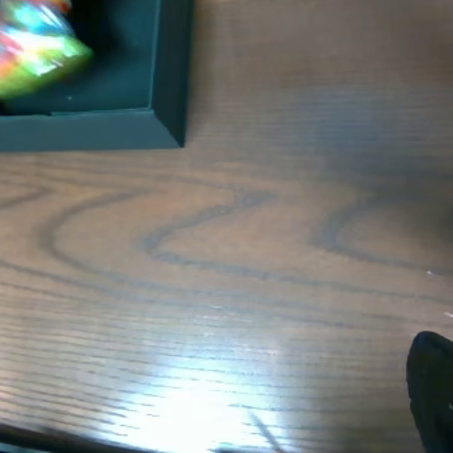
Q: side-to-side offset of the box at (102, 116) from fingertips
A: Left 6.4 centimetres
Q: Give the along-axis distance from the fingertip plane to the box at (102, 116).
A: About 24.0 centimetres
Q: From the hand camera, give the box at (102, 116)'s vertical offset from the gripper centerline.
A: Up 0.2 centimetres
